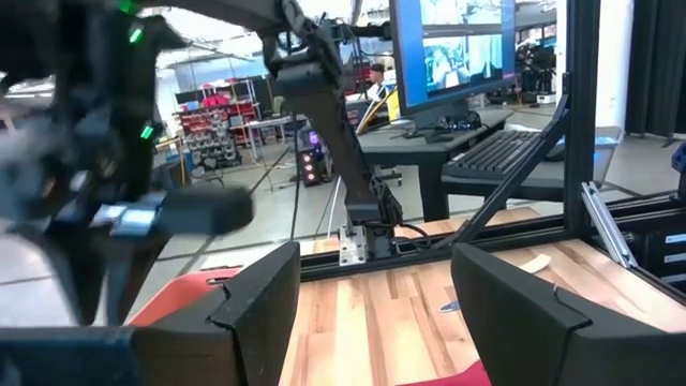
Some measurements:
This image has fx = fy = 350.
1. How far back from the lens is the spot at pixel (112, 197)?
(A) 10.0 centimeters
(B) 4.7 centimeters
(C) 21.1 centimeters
C
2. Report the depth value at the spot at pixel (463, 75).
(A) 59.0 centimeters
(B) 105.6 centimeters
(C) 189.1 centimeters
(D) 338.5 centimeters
B
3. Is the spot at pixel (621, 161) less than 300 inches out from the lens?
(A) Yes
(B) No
A
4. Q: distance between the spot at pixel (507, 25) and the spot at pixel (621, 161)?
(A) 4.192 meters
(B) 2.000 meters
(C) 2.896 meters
C
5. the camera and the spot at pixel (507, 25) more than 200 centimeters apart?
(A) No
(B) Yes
A
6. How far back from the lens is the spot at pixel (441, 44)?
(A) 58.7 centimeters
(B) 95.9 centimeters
B
